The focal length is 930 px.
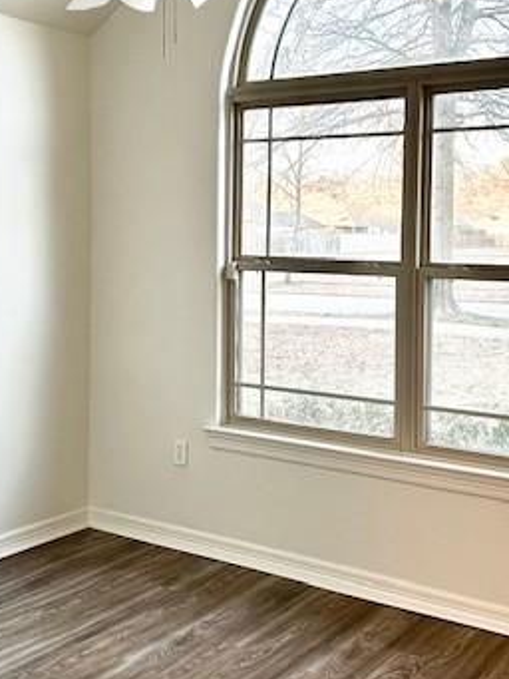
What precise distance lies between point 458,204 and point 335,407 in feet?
3.39

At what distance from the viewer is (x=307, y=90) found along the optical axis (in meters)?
3.95

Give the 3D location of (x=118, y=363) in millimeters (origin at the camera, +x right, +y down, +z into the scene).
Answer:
(-677, 115, 4611)

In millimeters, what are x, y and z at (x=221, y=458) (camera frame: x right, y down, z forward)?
(-153, 541, 4313)

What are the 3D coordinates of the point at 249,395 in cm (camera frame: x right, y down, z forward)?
(-2, 25, 431)

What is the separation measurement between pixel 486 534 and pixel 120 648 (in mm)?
1435

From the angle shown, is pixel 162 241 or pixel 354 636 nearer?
pixel 354 636

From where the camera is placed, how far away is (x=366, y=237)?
3.91 metres

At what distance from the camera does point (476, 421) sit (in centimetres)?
375

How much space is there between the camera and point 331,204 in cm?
400

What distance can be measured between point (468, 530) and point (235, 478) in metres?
1.08

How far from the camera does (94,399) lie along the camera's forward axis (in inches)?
186

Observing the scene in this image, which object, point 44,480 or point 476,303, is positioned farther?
point 44,480

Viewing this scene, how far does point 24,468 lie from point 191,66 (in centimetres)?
204

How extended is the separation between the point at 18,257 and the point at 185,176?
87cm

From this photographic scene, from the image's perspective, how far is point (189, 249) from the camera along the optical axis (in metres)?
4.30

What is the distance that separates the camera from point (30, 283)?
436cm

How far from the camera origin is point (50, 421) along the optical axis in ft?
14.9

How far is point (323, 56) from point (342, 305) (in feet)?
3.55

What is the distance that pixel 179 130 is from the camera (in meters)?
4.26

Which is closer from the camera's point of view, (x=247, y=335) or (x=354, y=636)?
(x=354, y=636)
